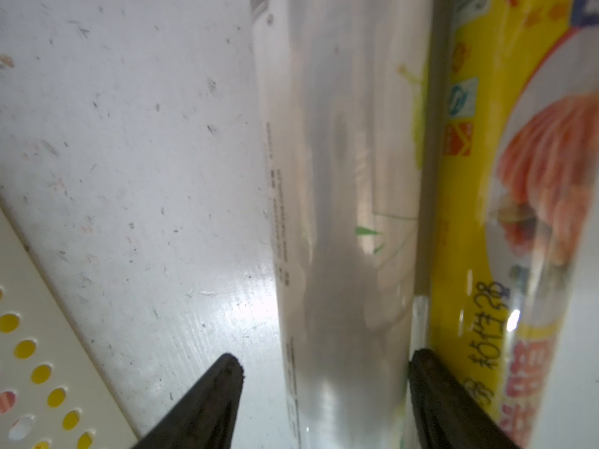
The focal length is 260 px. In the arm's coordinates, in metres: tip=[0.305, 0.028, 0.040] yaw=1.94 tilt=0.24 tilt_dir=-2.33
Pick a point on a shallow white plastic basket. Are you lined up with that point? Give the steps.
Shallow white plastic basket: pixel (31, 403)
Where the gripper would land: (327, 317)
Offset right in the image: about -0.141 m
Offset up in the image: about -0.037 m
Image right, in the arm's axes = (cos(yaw), sin(yaw)) = (cos(1.94), sin(1.94)) = (-0.361, 0.933)
Image up, in the arm's axes = (-sin(yaw), cos(yaw)) = (-0.933, -0.361)
Move = offset right * image right + offset up * image up = -0.141 * (-0.361, 0.933) + (-0.037) * (-0.933, -0.361) = (0.085, -0.118) m
Target = tip + move = (0.305, 0.028) + (0.085, -0.118) = (0.390, -0.090) m
Distance to move = sqrt(0.085^2 + (-0.118)^2) = 0.145 m
Lined up (within 0.02 m)? 0.145 >= 0.02, so no
